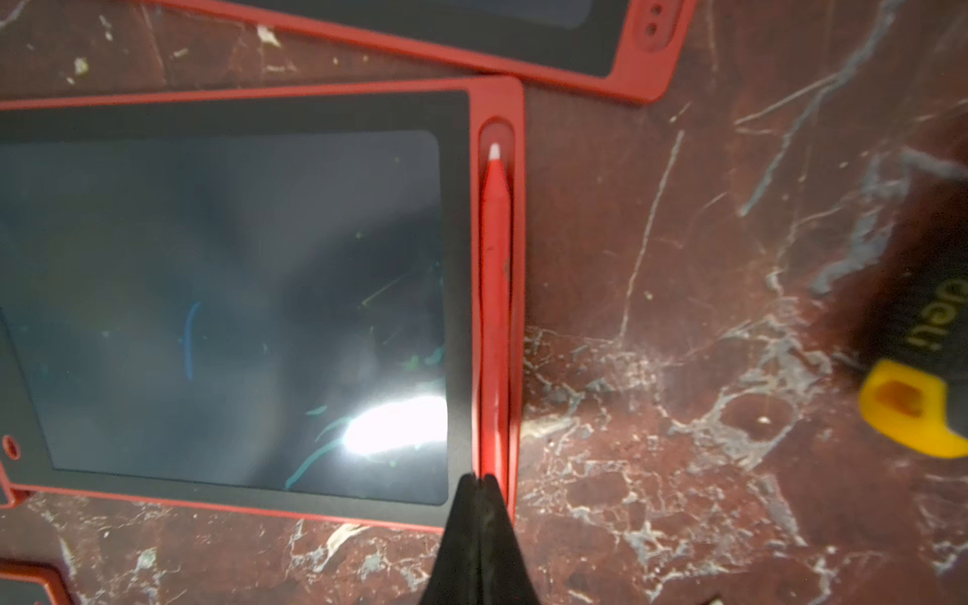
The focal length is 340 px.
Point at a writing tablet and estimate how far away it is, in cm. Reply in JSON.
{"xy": [240, 341], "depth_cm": 12.1}
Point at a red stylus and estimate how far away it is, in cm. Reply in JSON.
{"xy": [495, 200], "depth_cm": 9.8}
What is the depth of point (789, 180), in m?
0.09
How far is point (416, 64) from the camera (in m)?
0.10
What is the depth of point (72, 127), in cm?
11.0
